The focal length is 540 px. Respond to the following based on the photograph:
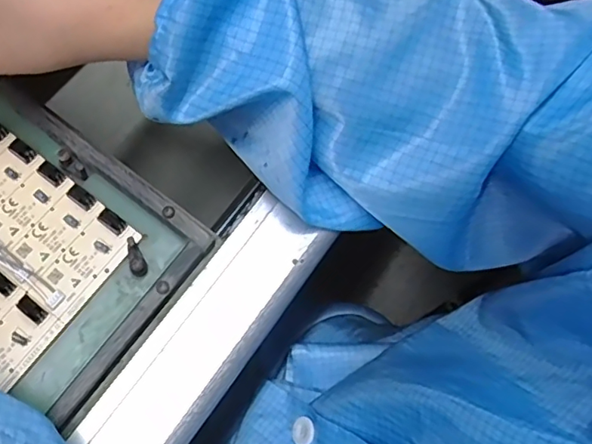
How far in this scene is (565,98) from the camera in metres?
0.275

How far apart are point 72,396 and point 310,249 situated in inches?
5.85

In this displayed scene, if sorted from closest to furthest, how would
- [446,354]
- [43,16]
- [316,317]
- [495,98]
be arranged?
1. [43,16]
2. [495,98]
3. [446,354]
4. [316,317]

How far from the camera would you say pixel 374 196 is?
30.2 centimetres

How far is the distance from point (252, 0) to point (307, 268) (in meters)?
0.144

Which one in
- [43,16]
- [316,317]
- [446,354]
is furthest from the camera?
[316,317]

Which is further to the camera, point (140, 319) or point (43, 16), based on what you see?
point (140, 319)

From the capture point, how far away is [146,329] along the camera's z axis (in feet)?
0.936

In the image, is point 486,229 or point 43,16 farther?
point 486,229

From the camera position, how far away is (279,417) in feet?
1.314

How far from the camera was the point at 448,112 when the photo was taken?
0.942ft

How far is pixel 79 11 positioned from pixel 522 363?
305mm

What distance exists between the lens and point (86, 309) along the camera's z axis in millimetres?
284

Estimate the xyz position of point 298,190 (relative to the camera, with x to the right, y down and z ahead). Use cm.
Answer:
(0.0, -1.7, 29.0)

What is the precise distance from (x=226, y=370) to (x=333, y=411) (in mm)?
117

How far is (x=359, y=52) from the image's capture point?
0.271 m

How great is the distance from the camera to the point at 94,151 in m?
0.303

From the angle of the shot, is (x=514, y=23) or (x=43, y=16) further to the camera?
(x=514, y=23)

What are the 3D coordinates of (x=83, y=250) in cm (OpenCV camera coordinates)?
(-12.2, 1.6, 29.2)

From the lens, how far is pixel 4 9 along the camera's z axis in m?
0.234

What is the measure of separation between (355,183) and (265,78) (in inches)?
3.12

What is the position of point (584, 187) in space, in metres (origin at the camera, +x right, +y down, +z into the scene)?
(0.129, -0.016, 0.275)

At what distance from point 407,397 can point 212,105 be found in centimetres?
19.7
